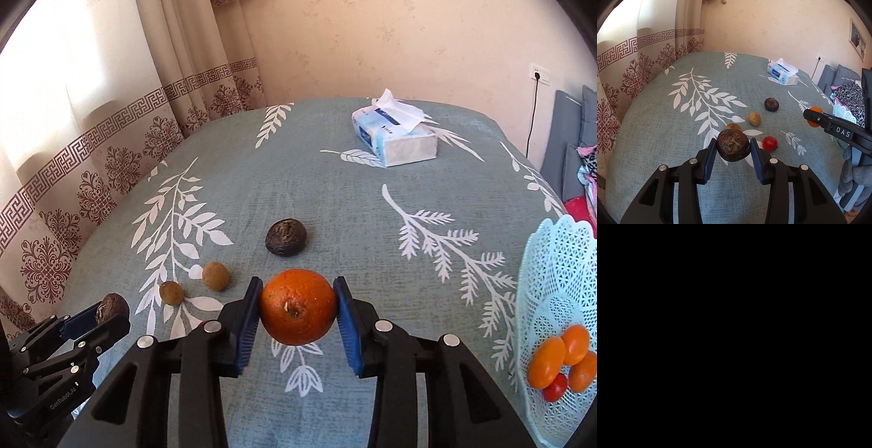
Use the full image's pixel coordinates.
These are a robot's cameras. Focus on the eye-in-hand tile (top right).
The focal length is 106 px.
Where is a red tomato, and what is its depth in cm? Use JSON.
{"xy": [769, 143], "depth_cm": 17.1}
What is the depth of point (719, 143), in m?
0.113
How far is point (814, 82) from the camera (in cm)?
124.1
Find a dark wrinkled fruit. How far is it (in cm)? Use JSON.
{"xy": [733, 145], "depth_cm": 10.7}
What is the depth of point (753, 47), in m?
0.969
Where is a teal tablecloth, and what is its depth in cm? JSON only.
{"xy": [666, 120], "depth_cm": 18.9}
